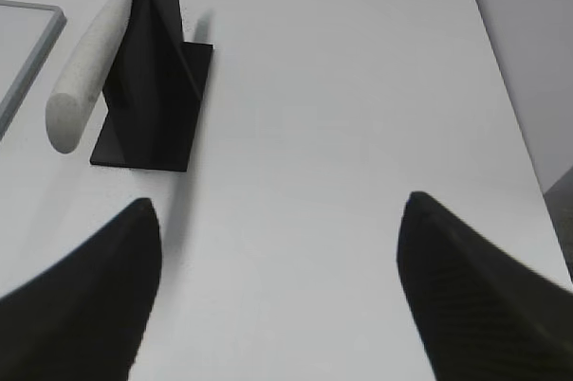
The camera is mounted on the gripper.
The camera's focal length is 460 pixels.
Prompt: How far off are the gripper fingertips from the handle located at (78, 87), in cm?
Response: 16.9 centimetres

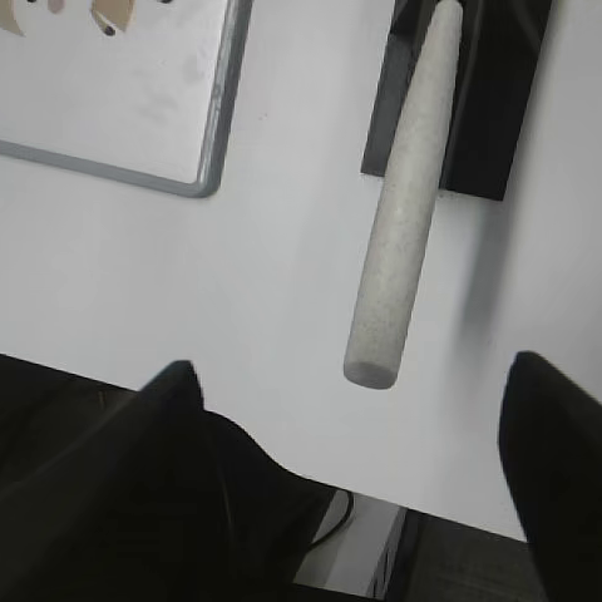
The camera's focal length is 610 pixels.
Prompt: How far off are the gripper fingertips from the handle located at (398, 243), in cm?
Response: 8.6 centimetres

